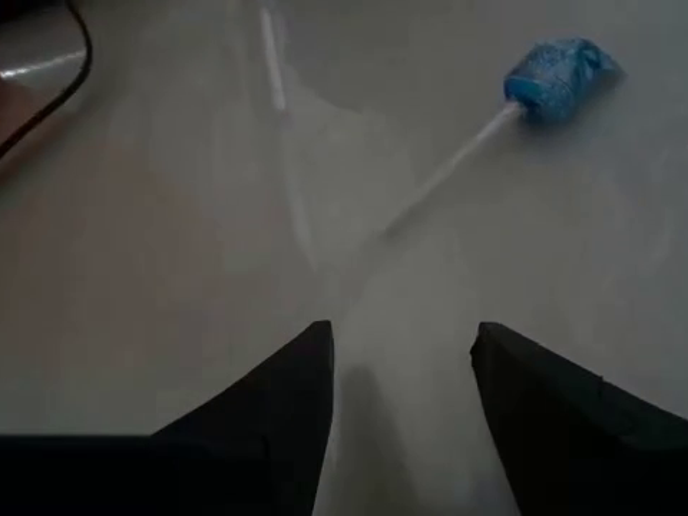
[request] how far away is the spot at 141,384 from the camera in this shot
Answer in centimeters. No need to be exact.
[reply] 13 centimeters.
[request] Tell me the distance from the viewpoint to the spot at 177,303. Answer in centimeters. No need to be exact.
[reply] 13 centimeters.
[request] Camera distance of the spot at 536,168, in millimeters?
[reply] 118 millimeters.
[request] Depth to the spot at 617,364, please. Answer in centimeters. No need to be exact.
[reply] 9 centimeters.
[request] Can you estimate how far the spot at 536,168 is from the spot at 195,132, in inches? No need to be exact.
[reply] 5 inches.
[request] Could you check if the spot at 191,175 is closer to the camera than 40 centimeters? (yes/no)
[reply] Yes.
